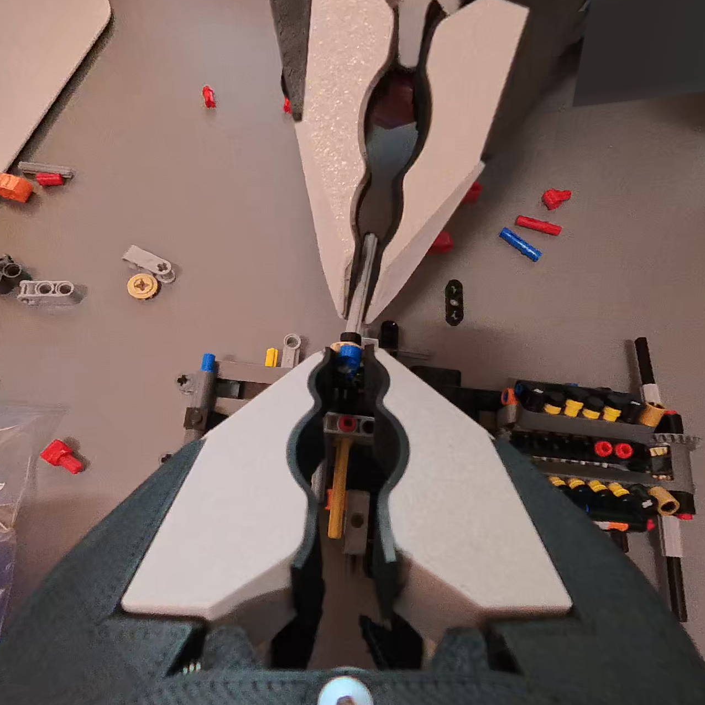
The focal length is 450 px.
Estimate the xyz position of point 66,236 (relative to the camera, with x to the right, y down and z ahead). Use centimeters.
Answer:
(-13.3, -5.2, 21.3)

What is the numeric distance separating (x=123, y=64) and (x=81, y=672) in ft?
0.981

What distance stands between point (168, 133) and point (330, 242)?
0.474ft

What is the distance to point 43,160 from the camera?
229 millimetres

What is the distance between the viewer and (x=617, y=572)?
6.5 centimetres

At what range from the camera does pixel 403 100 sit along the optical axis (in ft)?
0.619

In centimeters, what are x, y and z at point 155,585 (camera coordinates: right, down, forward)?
(-2.9, 3.5, 6.2)

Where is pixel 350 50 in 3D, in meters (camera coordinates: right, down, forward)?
(-0.001, -0.089, 0.144)

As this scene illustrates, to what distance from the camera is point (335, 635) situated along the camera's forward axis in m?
0.157

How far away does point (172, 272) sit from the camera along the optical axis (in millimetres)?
206

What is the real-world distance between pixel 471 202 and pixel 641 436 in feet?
0.475

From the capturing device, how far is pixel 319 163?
0.495 feet

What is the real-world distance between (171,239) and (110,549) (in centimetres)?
18.0

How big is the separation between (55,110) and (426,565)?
11.28 inches

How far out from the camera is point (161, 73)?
26.0 centimetres

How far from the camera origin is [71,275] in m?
0.205

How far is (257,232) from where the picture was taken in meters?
0.226

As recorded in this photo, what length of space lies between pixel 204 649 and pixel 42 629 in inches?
0.90
